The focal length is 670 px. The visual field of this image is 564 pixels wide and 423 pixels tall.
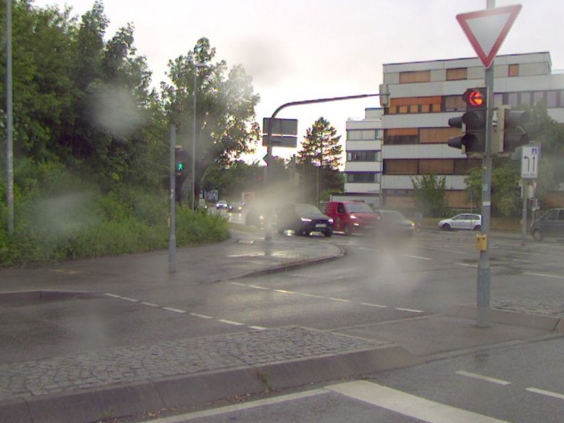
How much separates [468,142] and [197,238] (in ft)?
49.8

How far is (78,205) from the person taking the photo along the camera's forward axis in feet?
62.1

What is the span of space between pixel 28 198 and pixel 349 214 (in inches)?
893

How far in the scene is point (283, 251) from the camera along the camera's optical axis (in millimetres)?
17283

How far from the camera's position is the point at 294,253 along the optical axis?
18235 mm

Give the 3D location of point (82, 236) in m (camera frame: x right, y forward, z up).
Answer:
(-5.27, 17.24, -0.65)

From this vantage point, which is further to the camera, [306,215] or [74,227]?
[306,215]

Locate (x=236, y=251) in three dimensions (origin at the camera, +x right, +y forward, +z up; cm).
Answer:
(-134, 1908, -108)

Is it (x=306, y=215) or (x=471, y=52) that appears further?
(x=306, y=215)

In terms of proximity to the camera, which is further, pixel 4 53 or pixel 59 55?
pixel 59 55

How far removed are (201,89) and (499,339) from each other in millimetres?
45451

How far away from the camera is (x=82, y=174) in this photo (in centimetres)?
2293

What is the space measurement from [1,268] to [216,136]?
32789mm

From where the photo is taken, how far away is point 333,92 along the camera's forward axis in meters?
30.7

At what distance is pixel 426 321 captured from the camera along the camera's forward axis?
893cm

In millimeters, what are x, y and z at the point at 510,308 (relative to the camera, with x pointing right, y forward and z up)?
(3104, 9675, -1283)

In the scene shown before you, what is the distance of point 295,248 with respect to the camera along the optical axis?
1807 cm

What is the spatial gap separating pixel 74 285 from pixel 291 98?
20133 millimetres

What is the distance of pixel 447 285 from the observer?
13223 millimetres

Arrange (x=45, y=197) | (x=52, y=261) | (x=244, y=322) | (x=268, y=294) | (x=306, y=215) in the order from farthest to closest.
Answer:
(x=306, y=215)
(x=45, y=197)
(x=52, y=261)
(x=268, y=294)
(x=244, y=322)

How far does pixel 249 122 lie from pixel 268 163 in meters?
18.6

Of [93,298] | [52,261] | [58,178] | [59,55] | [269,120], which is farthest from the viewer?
[269,120]

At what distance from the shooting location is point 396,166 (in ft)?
247
